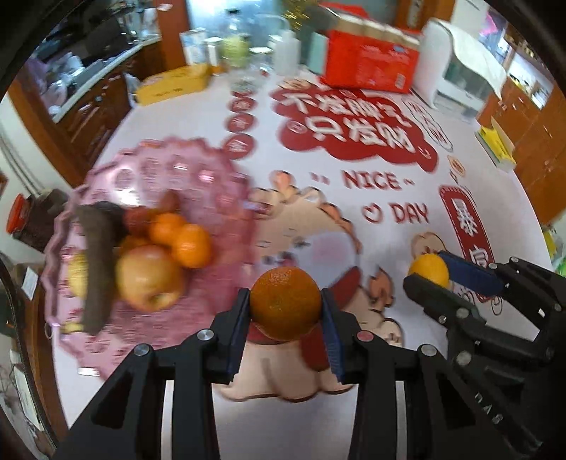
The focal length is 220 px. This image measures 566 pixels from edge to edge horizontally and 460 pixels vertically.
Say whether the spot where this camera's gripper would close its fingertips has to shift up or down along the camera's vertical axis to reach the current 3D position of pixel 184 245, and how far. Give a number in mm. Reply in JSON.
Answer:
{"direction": "up", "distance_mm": 30}

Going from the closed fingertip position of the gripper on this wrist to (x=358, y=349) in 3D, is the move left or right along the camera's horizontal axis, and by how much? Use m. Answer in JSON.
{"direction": "right", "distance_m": 0.029}

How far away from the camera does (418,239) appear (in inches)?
9.78

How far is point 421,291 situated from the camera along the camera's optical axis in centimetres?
10.8

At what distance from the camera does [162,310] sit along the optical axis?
18.8 centimetres

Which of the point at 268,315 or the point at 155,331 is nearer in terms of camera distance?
the point at 268,315

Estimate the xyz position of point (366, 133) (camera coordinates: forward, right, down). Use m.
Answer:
(0.336, 0.151, -0.190)

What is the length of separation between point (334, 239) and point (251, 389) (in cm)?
18.5

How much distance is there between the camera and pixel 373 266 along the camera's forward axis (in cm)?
23.1

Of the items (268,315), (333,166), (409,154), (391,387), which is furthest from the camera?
(409,154)

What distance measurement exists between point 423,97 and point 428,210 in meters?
0.451

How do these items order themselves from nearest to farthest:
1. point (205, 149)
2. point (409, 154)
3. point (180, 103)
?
1. point (205, 149)
2. point (409, 154)
3. point (180, 103)

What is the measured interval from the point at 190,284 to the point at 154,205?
0.398 ft

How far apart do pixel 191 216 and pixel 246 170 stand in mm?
101

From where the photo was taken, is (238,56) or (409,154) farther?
(238,56)

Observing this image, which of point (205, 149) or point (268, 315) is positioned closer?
point (268, 315)

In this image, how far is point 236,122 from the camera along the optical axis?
336mm

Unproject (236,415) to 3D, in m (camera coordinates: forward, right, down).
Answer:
(0.160, -0.045, 0.173)

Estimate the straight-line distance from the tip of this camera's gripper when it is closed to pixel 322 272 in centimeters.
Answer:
10.5

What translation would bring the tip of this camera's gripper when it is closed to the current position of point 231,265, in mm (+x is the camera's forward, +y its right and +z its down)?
(43, -41, -14)

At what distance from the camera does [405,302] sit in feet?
0.700

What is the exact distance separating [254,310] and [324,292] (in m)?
0.038

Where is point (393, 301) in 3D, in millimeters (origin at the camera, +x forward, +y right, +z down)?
(214, 124, 69)

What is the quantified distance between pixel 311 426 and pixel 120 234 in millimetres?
287

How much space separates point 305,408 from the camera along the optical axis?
0.166m

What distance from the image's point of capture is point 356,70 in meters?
0.367

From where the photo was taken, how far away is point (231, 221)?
193 millimetres
